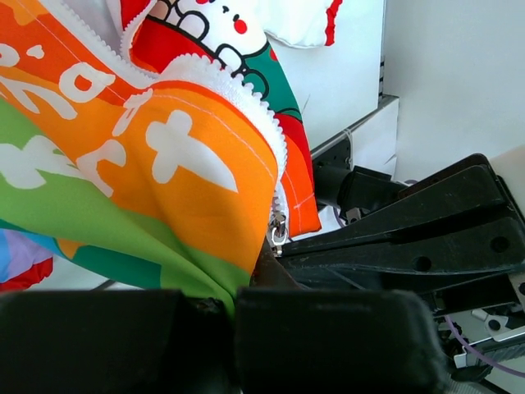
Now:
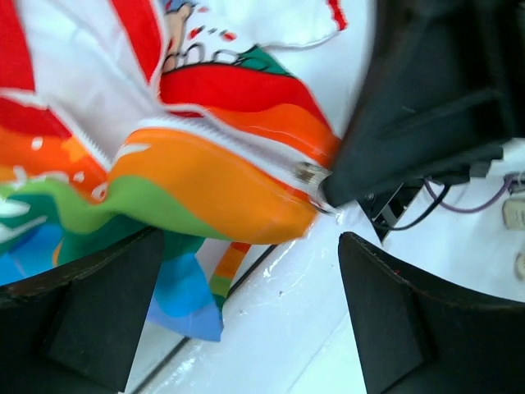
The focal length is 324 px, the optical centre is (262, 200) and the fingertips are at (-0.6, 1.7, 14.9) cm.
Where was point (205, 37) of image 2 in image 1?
[216, 12]
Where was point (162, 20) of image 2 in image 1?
out of view
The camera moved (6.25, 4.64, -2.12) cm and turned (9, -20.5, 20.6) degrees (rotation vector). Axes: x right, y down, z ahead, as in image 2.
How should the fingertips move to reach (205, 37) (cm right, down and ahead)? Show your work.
Same point in image 1: (216, 12)
Lens distortion: small
With the camera's turn undone = (216, 12) rotated by (-9, 20.5, -20.6) degrees = (280, 82)
Shift in x = 280 − 205 = 75 px
Pixels from centre = 280 − 262 = 18 px
Depth = (focal length × move right − pixels from centre × move ahead) / shift = (324 × 6.25 − 18 × (-2.12)) / 75 = (2025 − (-38.16)) / 75 = 2063.16 / 75 = 27.5 cm
Right of the camera ≈ -4.9 cm
Down from the camera ≈ -14.0 cm
Offset = (right, down, depth) − fingertips = (-4.9, -14.0, 27.5) − (-0.6, 1.7, 14.9) = (-4.3, -15.7, 12.6) cm
Between the fingers? no
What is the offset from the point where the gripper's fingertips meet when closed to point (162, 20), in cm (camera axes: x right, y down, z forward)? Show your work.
Same point in image 1: out of view, so can't triangulate
Depth ≈ 30.9 cm
Right of the camera ≈ -9.7 cm
Down from the camera ≈ -17.4 cm
Offset = (right, down, depth) − fingertips = (-9.7, -17.4, 30.9) − (-0.6, 1.7, 14.9) = (-9.1, -19.1, 16.0) cm
Between the fingers? no
